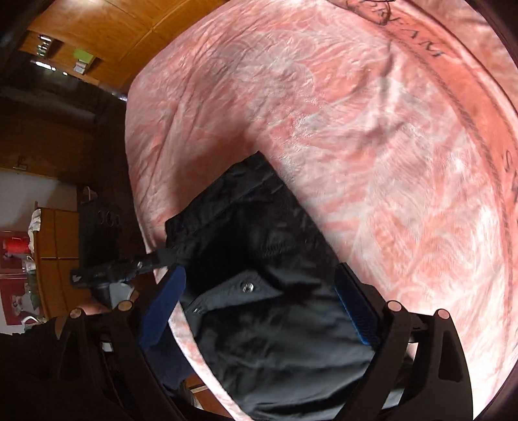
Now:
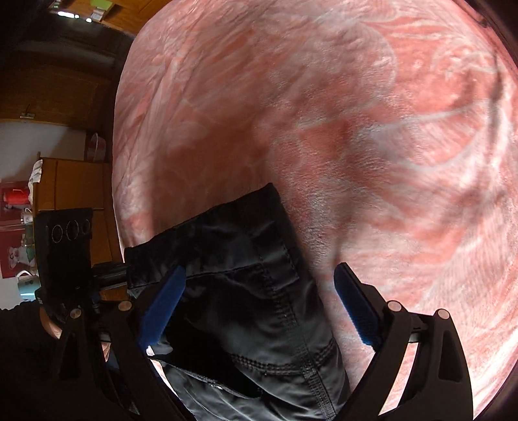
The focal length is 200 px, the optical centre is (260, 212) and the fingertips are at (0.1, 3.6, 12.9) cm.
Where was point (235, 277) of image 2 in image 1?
[250, 194]
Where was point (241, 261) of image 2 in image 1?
[252, 185]
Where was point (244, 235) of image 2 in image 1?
[251, 171]
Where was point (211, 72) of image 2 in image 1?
[212, 108]
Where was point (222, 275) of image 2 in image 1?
[241, 198]
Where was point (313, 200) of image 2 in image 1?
[284, 161]
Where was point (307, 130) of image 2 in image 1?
[273, 128]
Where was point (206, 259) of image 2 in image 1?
[231, 193]
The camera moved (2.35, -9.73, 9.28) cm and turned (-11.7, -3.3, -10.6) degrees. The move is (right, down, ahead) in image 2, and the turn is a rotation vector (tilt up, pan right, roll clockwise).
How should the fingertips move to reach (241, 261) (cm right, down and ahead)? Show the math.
Match in image 1: (252, 185)
Lens distortion: small
Without the rotation = (252, 185) rotated by (11.7, 3.3, 10.6) degrees = (273, 142)
Shift in y = 142 - 261 = -119 px
Pixels from centre = 142 - 212 = -70 px
Depth = (focal length * move down - pixels from centre * move ahead) / shift = (200 * (-9.73) - (-70) * 9.28) / (-119) = (-1946 - (-649.6)) / (-119) = -1296.4 / (-119) = 10.9 cm
Right of the camera = (x - centre x) * depth / focal length = (241 - 260) * 10.9 / 200 = -1.0 cm
Down from the camera = (y - centre y) * depth / focal length = (261 - 212) * 10.9 / 200 = 2.7 cm
From the fingertips = (right, down, depth) - fingertips = (-1.0, 2.7, 10.9) - (0.1, 3.6, 12.9) = (-1.1, -0.9, -2.0) cm
Between the fingers? maybe
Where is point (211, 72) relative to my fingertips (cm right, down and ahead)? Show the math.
Match in image 1: (212, 108)
Lens distortion: too large to triangulate
Estimated depth ~ 16.1 cm
Right of the camera ~ -4.9 cm
Down from the camera ~ -14.2 cm
From the fingertips = (right, down, depth) - fingertips = (-4.9, -14.2, 16.1) - (0.1, 3.6, 12.9) = (-5.0, -17.8, 3.2) cm
Between the fingers? no
